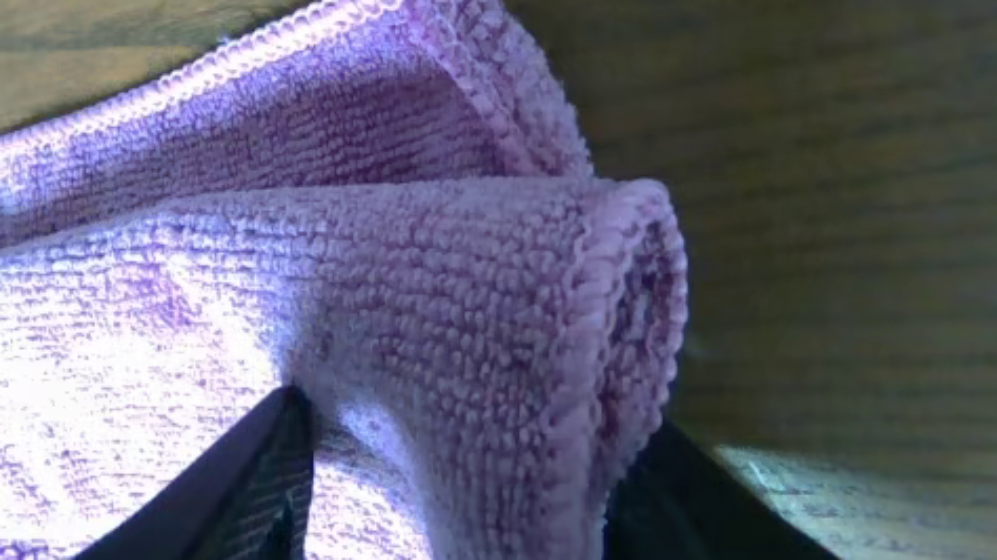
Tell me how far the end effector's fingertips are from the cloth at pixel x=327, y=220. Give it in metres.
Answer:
The distance from the fingertips to the cloth at pixel x=327, y=220 is 0.036 metres.
